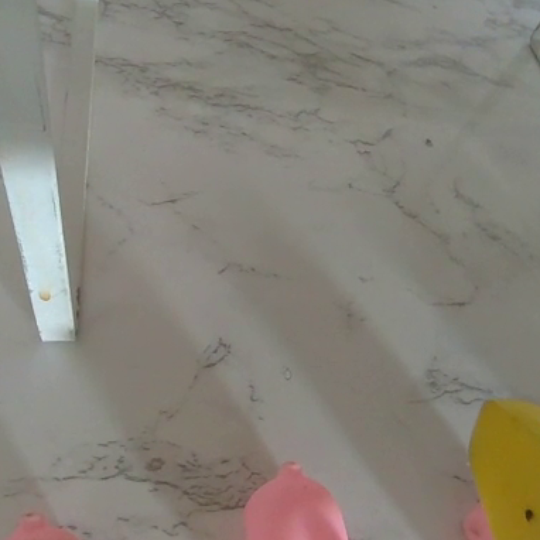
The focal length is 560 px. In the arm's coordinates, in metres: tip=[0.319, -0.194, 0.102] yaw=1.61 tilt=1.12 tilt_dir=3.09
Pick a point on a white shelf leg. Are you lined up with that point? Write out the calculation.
White shelf leg: pixel (34, 173)
Spot straight below the gripper: (164, 516)
Gap right in the image ≈ -0.043 m
Gap up in the image ≈ 0.055 m
Image right, in the arm's axes = (cos(yaw), sin(yaw)) = (cos(1.61), sin(1.61)) = (-0.039, 0.999)
Image up, in the arm's axes = (-sin(yaw), cos(yaw)) = (-0.999, -0.039)
Move = gap right * image right + gap up * image up = -0.043 * (-0.039, 0.999) + 0.055 * (-0.999, -0.039) = (-0.053, -0.045) m
Goal = tip + move = (0.319, -0.194) + (-0.053, -0.045) = (0.266, -0.239) m
Distance to move = sqrt((-0.053)^2 + (-0.045)^2) = 0.070 m
Lined up (within 0.02 m)? 0.070 >= 0.02, so no
